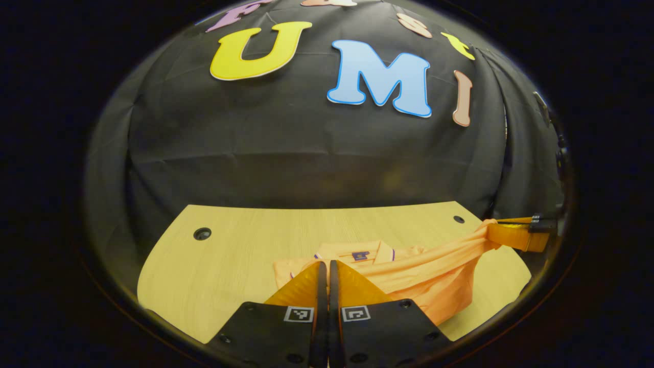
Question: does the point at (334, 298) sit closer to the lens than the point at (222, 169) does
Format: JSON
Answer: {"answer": true}

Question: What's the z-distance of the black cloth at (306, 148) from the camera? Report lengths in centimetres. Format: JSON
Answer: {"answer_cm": 50}

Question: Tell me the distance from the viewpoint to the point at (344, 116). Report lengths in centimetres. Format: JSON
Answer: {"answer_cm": 47}

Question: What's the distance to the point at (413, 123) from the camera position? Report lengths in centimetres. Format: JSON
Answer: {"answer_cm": 49}

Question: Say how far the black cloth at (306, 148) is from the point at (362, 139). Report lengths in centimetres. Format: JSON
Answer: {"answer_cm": 18}

